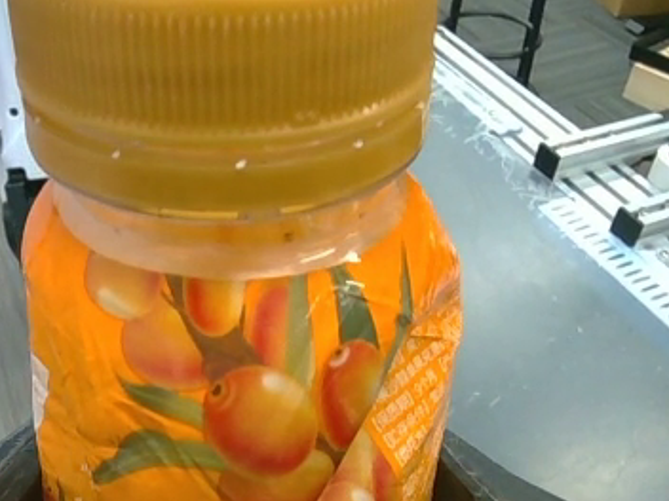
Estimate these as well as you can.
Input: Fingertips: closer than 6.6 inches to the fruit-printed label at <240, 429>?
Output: Yes.
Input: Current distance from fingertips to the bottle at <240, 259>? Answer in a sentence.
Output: From the end effector fingertips to the bottle at <240, 259> it is 8.6 centimetres.
